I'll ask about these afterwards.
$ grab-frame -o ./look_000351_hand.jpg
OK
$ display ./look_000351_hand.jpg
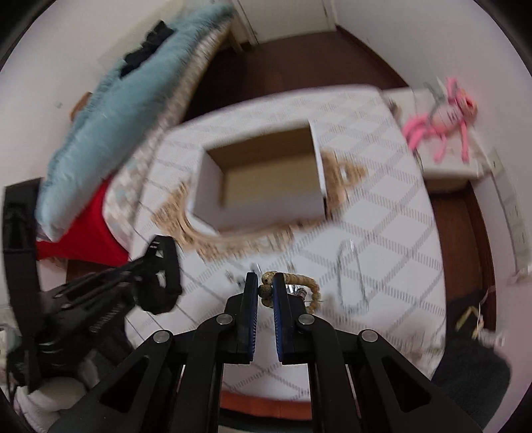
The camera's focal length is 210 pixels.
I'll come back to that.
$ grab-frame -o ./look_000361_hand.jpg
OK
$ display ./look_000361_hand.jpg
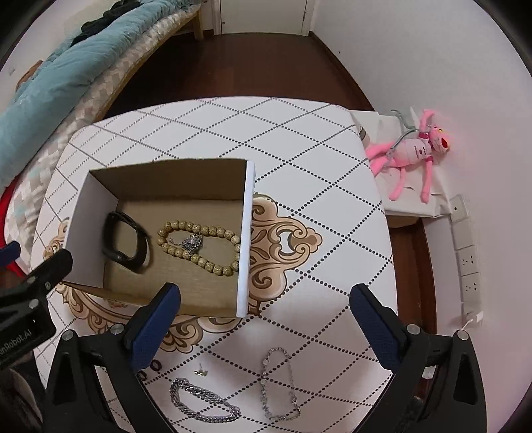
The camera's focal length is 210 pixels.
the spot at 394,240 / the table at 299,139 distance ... 64.8 cm
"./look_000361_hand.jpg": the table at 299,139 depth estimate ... 25.8 cm
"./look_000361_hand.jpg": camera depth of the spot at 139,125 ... 26.0 cm
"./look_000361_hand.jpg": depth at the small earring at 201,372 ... 15.9 cm
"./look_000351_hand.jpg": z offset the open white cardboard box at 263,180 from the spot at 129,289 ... 22.2 cm
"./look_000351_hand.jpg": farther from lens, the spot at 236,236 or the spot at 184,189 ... the spot at 184,189
